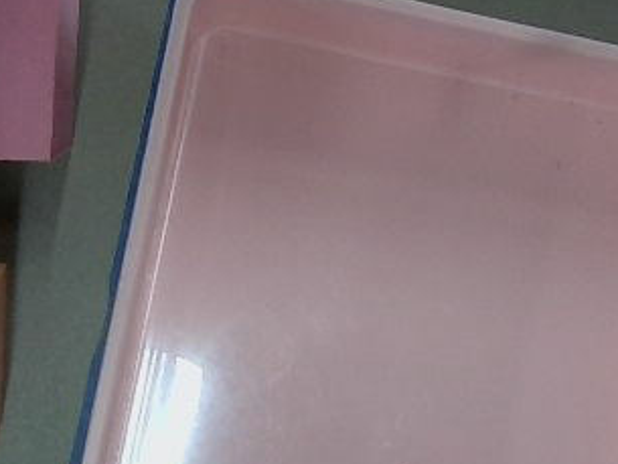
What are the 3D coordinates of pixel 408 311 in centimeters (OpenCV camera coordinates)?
(3.8, 3.0, 36.1)

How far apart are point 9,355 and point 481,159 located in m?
0.19

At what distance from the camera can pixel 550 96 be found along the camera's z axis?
35.4 cm

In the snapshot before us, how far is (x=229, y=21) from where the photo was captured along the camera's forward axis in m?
0.33

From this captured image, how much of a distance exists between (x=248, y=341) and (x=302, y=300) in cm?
2.5

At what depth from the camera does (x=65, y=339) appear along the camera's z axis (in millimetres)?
346

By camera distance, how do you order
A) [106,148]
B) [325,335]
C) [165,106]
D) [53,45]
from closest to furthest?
[165,106], [53,45], [106,148], [325,335]

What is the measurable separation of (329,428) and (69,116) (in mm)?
152

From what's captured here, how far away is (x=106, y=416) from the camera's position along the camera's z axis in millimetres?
258

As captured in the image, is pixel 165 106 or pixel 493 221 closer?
pixel 165 106

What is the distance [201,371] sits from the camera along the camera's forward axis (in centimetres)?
35.3

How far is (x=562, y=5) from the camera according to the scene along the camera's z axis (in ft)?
1.15

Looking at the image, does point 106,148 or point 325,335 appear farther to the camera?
point 325,335

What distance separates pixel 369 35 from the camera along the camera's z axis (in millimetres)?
298

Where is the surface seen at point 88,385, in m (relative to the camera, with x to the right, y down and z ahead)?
(-0.081, 0.056, 0.350)

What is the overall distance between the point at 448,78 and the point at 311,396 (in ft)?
0.43

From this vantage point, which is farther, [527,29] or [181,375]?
[181,375]

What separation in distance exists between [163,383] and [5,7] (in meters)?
0.15

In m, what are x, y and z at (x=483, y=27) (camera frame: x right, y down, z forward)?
(0.046, -0.054, 0.245)

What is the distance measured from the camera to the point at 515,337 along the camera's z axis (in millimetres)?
369

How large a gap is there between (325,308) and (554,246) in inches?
3.61

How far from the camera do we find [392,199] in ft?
1.16

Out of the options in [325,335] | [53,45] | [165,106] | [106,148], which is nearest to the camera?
[165,106]
